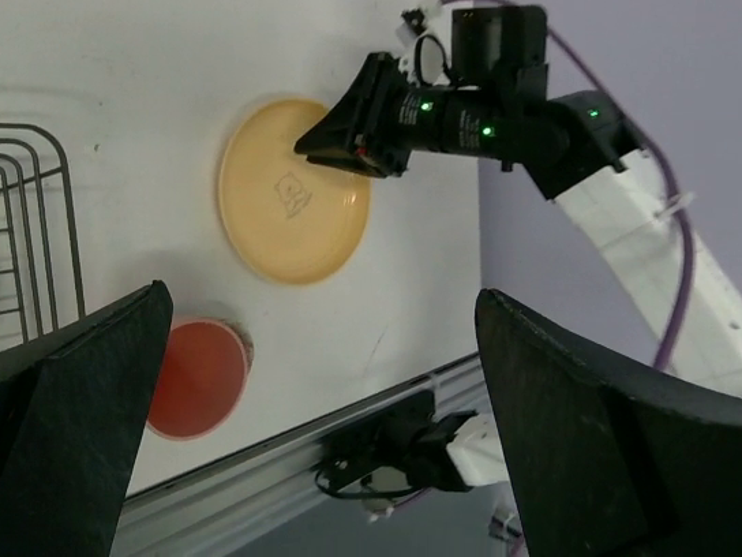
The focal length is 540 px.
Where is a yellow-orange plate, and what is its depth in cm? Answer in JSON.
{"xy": [295, 215], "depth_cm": 59.1}
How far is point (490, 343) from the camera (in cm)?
13.5
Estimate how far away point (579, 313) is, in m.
0.78
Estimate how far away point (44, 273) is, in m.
0.43
